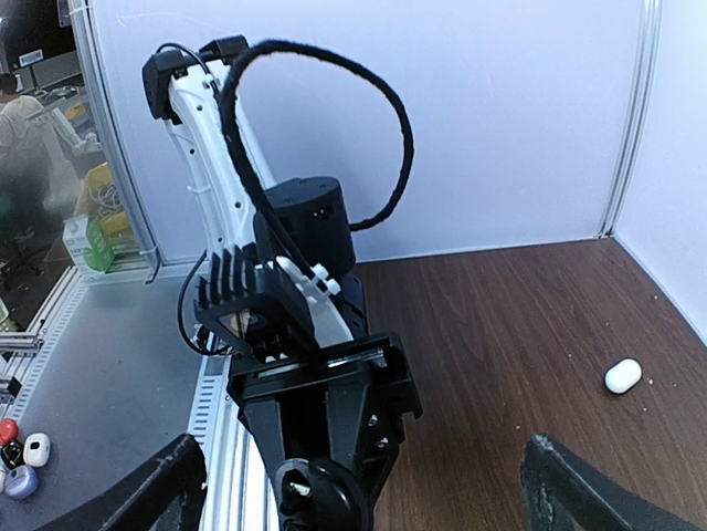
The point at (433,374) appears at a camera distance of 0.484 m.
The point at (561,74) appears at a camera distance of 0.562 m.
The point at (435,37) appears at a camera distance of 0.515 m.
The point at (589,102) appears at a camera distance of 0.596 m.
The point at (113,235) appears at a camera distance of 0.797 m.
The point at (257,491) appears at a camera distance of 0.361 m.
